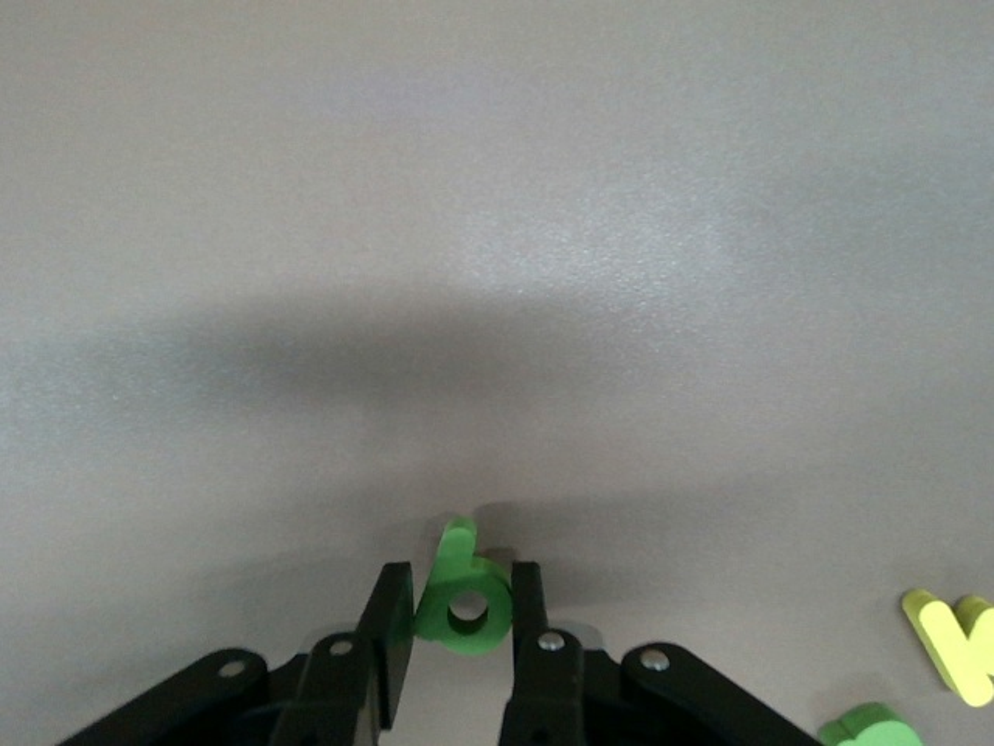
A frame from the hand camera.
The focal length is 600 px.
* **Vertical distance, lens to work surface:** 162 millimetres.
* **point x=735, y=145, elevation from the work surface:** 0 millimetres.
